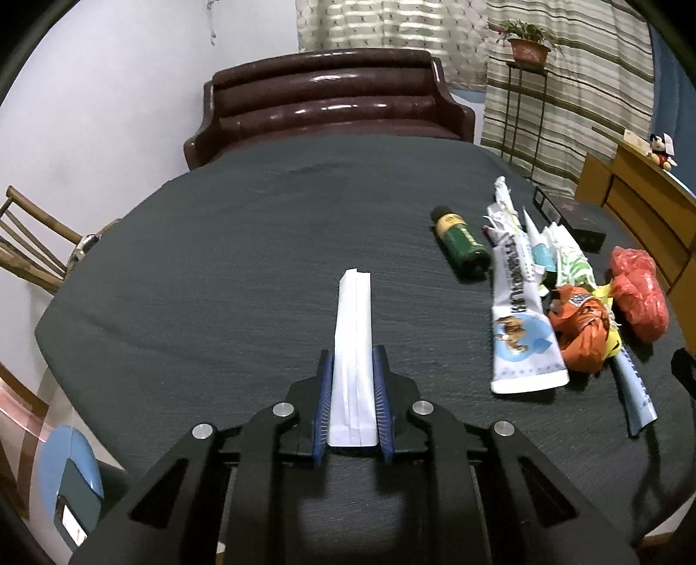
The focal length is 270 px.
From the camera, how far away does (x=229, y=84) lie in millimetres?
1373

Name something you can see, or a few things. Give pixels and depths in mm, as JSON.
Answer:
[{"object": "long folded white paper sleeve", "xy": [353, 348], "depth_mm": 110}, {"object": "flattened white tube", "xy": [520, 322], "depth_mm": 117}, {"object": "small green bottle", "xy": [461, 241], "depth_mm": 164}, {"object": "dark grey table", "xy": [218, 270], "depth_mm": 195}]

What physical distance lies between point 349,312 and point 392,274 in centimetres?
6.9

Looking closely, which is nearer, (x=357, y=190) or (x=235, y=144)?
(x=357, y=190)

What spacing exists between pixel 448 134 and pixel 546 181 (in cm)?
87.8

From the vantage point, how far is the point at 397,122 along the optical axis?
1.580 meters

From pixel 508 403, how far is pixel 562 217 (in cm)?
20.2

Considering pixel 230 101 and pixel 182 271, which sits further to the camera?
pixel 230 101

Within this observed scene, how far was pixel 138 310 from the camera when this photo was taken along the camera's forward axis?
168 mm

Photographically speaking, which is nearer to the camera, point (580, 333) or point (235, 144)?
point (580, 333)

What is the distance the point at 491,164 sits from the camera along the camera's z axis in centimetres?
39.6

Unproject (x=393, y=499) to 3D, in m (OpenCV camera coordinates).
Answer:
(0.017, 0.086, 0.085)

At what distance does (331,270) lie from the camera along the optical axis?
18.7cm

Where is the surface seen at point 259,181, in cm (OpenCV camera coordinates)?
(-12.3, -14.7, 31.5)

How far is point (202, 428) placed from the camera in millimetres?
63

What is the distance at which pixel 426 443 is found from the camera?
2.55 inches

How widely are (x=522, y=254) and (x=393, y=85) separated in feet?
6.836

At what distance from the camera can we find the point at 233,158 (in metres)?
0.456
